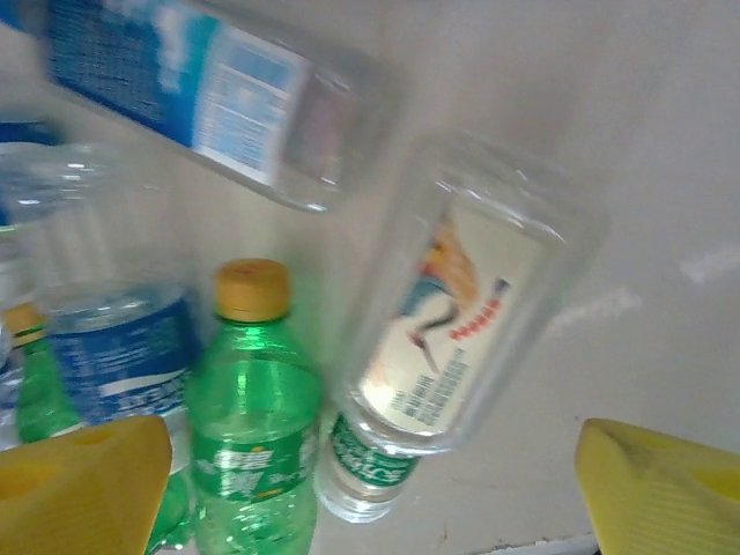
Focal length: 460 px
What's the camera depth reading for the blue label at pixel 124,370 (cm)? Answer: 18.8 cm.
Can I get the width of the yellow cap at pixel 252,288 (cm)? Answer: 2.8 cm.
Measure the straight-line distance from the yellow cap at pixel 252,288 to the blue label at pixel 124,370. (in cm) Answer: 7.0 cm.
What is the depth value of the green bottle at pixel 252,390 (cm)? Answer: 17.7 cm.
